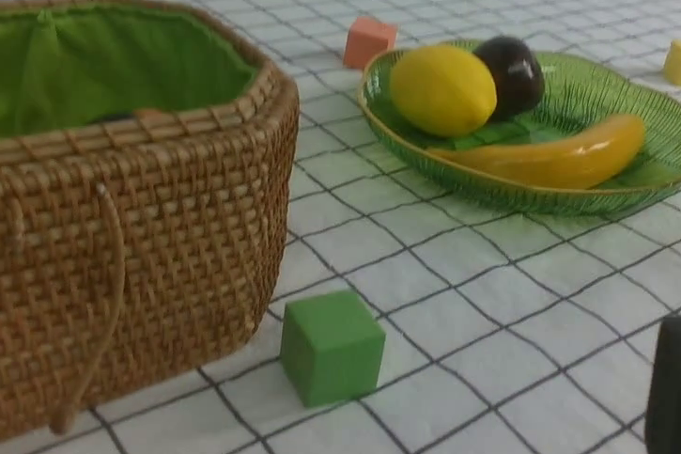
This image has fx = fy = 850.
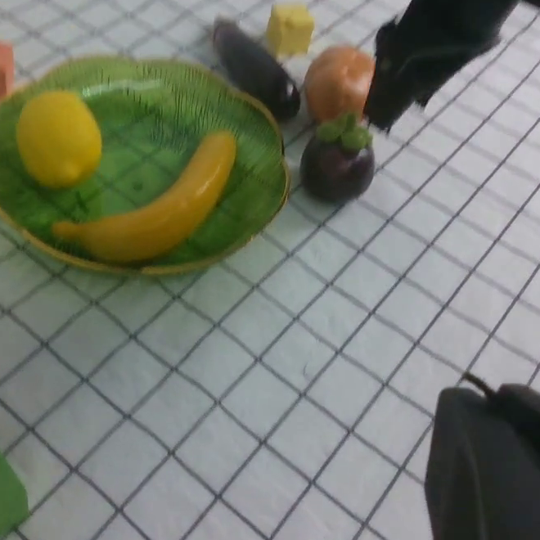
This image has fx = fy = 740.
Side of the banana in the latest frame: left.
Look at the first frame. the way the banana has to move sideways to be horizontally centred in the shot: left.
